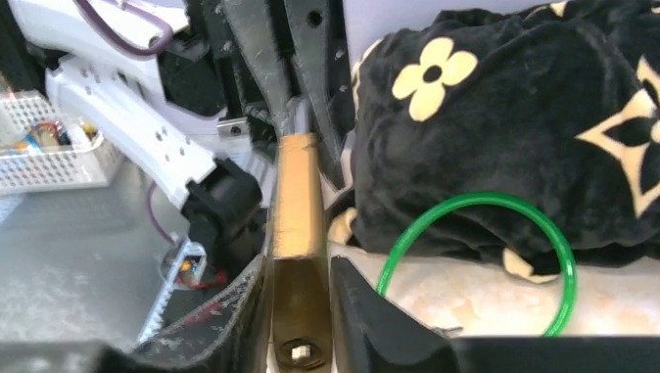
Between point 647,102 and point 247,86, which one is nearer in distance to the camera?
point 247,86

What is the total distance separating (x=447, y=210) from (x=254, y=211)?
0.738ft

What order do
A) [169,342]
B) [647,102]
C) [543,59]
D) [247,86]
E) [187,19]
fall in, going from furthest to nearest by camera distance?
[543,59], [647,102], [187,19], [247,86], [169,342]

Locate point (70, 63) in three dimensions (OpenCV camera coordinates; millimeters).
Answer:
(-273, -130, 440)

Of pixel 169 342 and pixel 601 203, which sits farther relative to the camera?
pixel 601 203

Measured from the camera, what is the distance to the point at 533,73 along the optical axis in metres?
0.472

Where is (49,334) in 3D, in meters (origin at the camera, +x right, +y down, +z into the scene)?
(-0.346, 0.182, 0.498)

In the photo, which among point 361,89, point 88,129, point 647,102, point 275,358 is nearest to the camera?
point 275,358

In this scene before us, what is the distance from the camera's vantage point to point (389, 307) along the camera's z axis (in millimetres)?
96

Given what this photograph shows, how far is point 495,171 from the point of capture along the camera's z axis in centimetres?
46.7

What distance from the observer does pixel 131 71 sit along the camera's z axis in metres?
0.378

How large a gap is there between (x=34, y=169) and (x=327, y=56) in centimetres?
68.8

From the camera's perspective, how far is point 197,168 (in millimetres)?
467

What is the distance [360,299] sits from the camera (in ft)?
0.332

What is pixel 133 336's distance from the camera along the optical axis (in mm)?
489

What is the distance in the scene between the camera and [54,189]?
71.9 cm

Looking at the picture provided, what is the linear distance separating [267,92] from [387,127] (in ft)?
1.166

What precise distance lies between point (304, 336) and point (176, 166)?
38.0 centimetres

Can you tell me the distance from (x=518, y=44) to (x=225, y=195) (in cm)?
37.4

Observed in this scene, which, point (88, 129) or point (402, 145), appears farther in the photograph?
point (88, 129)

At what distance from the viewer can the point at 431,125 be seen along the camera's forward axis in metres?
0.488

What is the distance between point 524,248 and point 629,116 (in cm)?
17.3

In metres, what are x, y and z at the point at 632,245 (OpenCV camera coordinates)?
(0.355, 0.069, 0.501)
